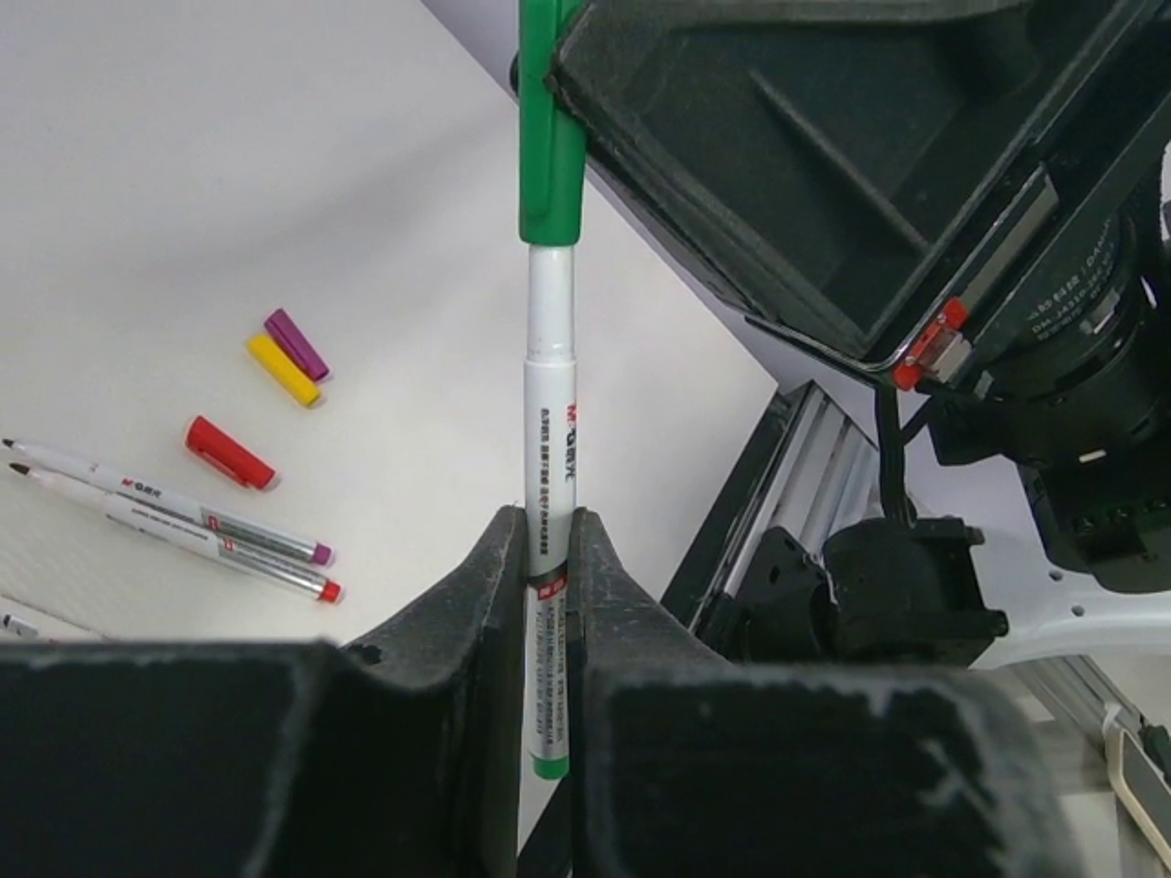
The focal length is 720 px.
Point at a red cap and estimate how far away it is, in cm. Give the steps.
Location: (209, 439)
Edges: (188, 428), (270, 484)
Size in the image = √((270 - 188)² + (484 - 428)²) = 99 px
Real size ≈ 4.2 cm
Depth = focal length · real size / size in the image = 720 · 4.2 / 99 = 30.5 cm
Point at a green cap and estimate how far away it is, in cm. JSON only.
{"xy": [551, 136], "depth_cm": 11.7}
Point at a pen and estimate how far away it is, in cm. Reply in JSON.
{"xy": [123, 511], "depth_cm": 28.7}
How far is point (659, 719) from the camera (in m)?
0.033
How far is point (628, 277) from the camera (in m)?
0.579
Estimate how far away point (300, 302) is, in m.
0.388
